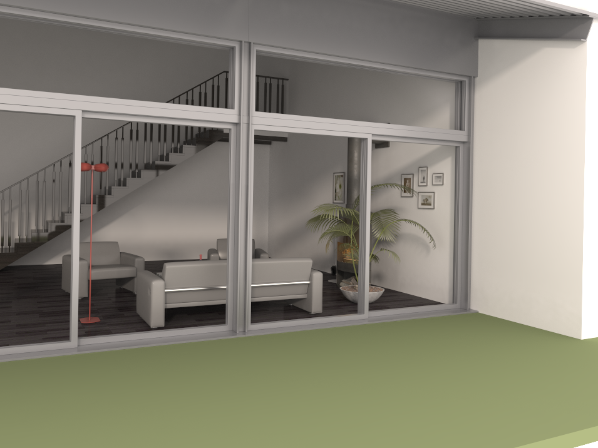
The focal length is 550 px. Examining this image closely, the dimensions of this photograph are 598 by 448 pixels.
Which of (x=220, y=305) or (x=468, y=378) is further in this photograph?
(x=220, y=305)

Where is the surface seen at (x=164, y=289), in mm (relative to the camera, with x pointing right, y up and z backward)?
(-1448, -702, -6023)

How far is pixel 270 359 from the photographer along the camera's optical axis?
5.01 m

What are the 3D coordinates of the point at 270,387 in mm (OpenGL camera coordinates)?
(-219, -1243, -4287)

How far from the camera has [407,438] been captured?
3435mm

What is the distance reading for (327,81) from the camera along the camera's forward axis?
35.1ft

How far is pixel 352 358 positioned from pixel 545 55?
13.4ft

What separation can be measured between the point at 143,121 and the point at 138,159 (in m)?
5.76

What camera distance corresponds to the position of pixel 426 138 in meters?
6.94

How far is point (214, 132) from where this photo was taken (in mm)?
11607

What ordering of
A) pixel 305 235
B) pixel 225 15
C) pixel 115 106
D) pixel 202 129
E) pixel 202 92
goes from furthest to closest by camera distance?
pixel 202 92
pixel 202 129
pixel 305 235
pixel 225 15
pixel 115 106

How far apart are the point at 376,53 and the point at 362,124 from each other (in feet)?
2.79

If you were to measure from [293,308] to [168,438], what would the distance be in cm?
396

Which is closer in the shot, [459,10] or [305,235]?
[459,10]

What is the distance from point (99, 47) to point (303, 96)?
4.80 meters

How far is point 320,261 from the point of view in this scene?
36.2 ft

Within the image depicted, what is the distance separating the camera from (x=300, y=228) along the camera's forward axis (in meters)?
11.8

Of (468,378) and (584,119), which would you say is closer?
(468,378)

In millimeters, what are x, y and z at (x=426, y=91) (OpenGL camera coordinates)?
(1877, 1964, -8095)

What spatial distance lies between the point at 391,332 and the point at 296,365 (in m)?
1.59

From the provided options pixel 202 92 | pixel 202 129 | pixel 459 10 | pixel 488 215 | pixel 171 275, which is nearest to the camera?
pixel 171 275

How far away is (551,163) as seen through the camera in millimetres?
6195

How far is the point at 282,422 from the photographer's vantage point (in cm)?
365
